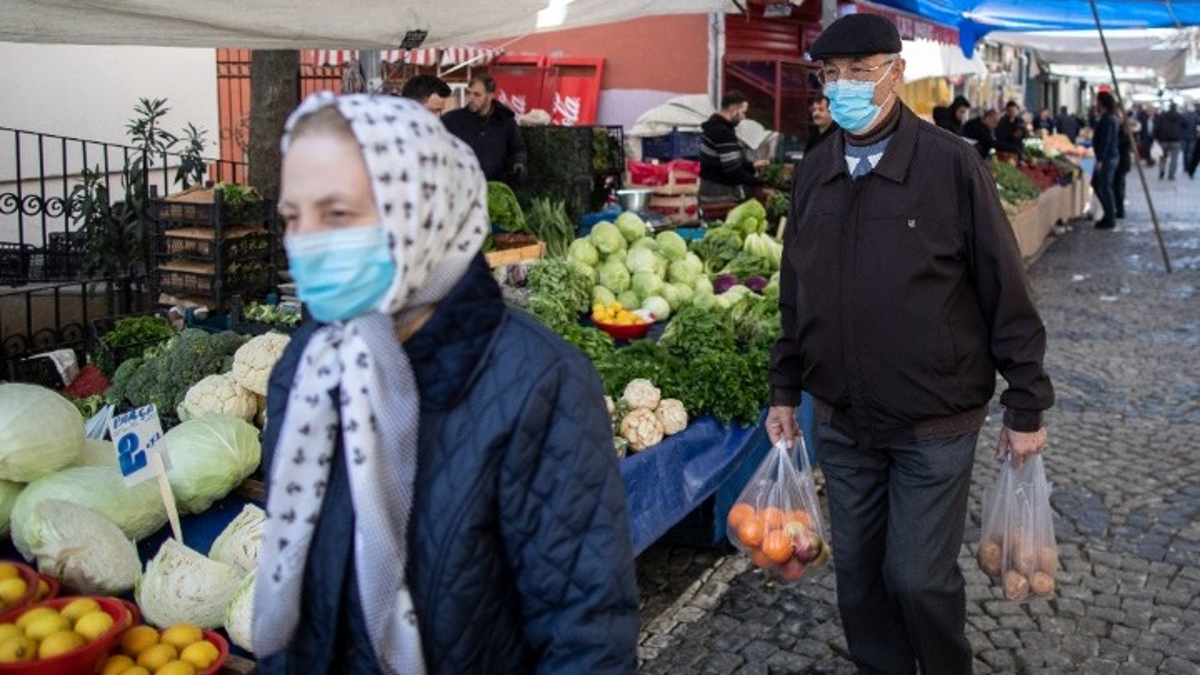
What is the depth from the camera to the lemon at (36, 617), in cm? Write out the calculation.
Edge pixels: (17, 626), (51, 607)
True span across the line of sight: about 8.7 cm
Apparent span = sqrt((51 - 17)^2 + (626 - 607)^2) = 39 px
Focal length: about 1190 px
Distance from the camera = focal length * true span / apparent span = 1190 * 8.7 / 39 = 265.5 cm
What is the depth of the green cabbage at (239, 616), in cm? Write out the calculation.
Edge pixels: (250, 572), (246, 651)
True span across the line of sight: about 20.3 cm
Apparent span = sqrt((250 - 246)^2 + (651 - 572)^2) = 79 px
Distance from the camera = focal length * true span / apparent span = 1190 * 20.3 / 79 = 305.8 cm
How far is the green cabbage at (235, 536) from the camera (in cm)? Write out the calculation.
Edge pixels: (254, 504), (230, 565)
True span across the line of sight: about 18.6 cm
Apparent span = sqrt((254 - 230)^2 + (565 - 504)^2) = 66 px
Distance from the camera = focal length * true span / apparent span = 1190 * 18.6 / 66 = 335.4 cm
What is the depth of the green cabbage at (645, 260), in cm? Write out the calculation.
Edge pixels: (625, 263), (664, 263)
True span across the line of sight: about 24.3 cm
Apparent span = 664 - 625 = 39 px
Distance from the camera = focal length * true span / apparent span = 1190 * 24.3 / 39 = 741.5 cm
